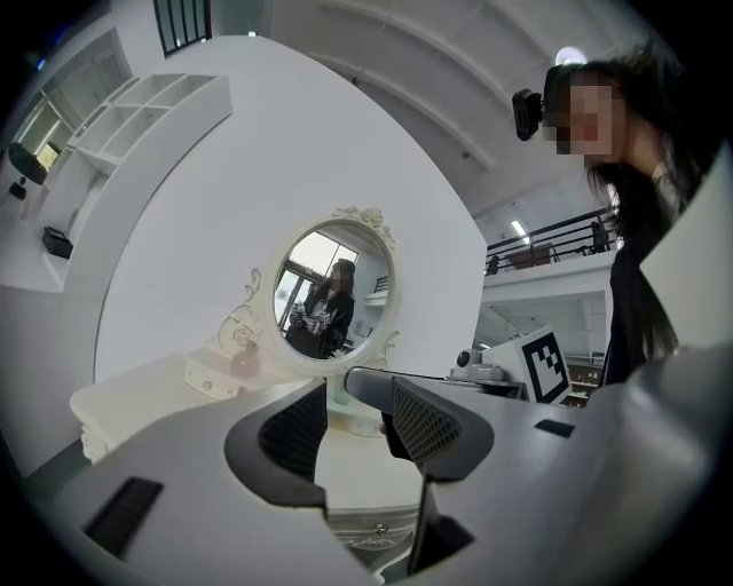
From the look of it, the point at (425,177) is 93.2 centimetres from the camera.
In camera coordinates, the point at (482,388) has a depth of 9.8 centimetres.
Looking through the camera, the point at (278,293) is about 57.0 centimetres away.
The front-to-back separation from the point at (343,184) back to the point at (497,331) is 285.0 centimetres.
The estimated distance from the point at (278,293) to the point at (497,331) is 470.8 centimetres.
The distance between the camera and the point at (478,280) comes out to 101.8 centimetres.
